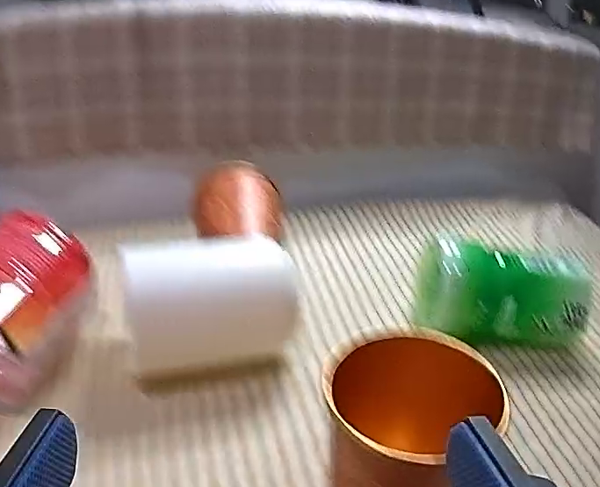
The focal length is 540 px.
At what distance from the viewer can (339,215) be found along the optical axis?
1.668 ft

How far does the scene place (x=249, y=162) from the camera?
19.36 inches

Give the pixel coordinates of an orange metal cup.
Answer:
[394, 450]

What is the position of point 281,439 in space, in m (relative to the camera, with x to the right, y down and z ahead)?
(-0.009, 0.102, 0.269)

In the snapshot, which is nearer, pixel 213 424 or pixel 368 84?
pixel 213 424

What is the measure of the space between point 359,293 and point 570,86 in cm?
38.6

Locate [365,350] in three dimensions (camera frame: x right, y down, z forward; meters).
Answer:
(0.026, 0.042, 0.211)

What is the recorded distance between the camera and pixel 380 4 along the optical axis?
0.520 m

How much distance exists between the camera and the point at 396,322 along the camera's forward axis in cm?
36.8

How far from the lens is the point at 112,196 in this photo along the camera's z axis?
0.469 metres

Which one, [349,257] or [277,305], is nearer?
[277,305]

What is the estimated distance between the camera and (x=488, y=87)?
52.9 cm

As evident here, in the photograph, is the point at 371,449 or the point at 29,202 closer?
the point at 371,449

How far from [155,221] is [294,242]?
0.136m

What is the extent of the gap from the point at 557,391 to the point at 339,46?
13.24 inches

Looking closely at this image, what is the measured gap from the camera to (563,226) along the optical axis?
0.518m

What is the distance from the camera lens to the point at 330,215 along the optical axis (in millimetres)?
507

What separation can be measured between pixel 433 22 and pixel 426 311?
0.296 meters
